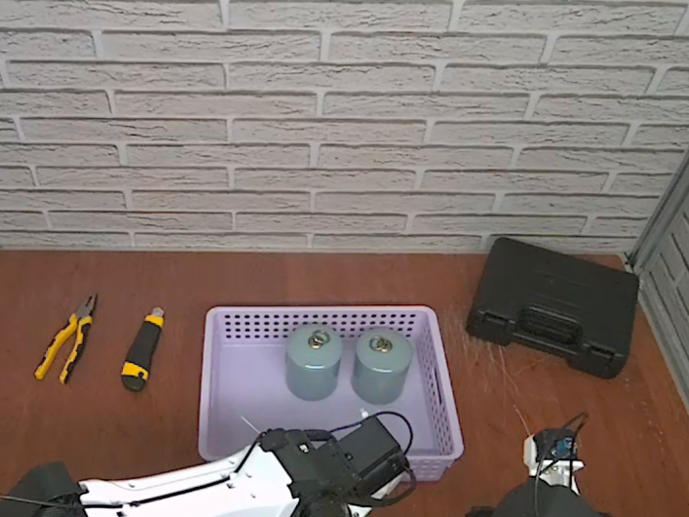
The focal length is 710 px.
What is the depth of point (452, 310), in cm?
115.4
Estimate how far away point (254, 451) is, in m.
0.591
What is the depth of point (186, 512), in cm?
51.4
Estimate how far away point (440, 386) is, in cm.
97.8
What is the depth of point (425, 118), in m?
1.065
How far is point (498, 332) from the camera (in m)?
1.077
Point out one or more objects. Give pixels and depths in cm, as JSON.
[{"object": "black plastic tool case", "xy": [583, 309], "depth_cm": 108.6}]
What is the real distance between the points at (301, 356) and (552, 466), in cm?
43.7
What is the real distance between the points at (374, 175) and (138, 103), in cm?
38.5
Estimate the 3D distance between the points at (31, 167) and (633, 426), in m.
1.000
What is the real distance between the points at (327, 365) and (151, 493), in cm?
51.8
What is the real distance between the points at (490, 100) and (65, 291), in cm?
73.3
